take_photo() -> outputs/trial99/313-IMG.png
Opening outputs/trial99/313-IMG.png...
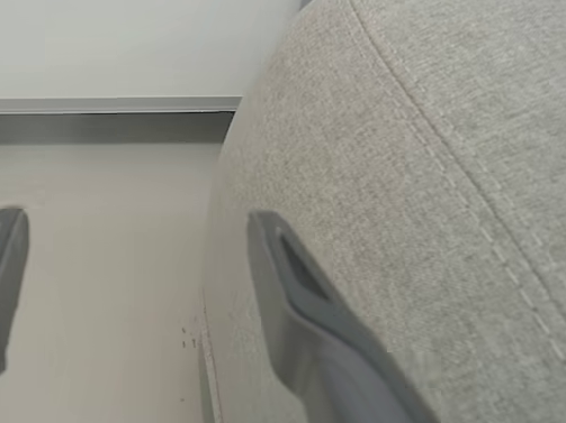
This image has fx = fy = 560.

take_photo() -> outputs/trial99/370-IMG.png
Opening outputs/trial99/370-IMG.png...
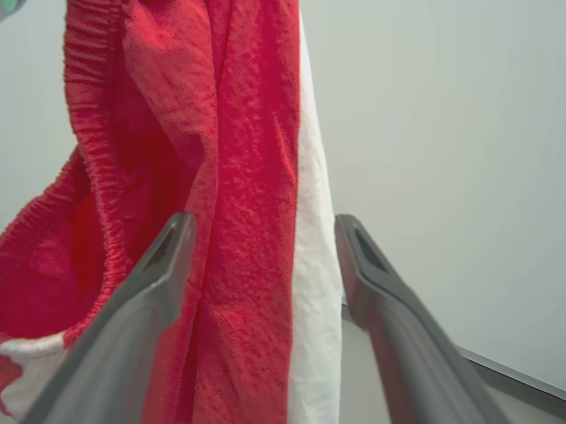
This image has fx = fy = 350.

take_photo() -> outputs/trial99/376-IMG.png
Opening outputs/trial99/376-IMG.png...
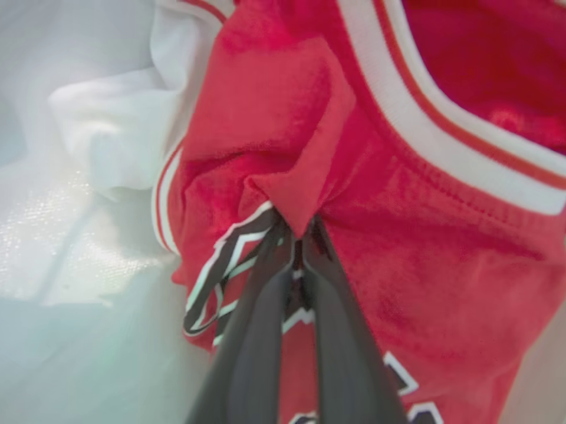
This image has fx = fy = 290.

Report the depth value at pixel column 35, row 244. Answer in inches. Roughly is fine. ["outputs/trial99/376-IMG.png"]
about 5 in
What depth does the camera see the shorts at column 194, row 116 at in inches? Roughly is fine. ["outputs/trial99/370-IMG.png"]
about 5 in
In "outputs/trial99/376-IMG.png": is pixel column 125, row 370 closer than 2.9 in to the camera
nope
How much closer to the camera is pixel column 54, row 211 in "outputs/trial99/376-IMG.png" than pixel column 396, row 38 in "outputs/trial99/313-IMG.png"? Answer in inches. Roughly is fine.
3 in
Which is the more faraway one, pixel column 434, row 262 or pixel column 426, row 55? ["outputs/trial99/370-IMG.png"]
pixel column 434, row 262
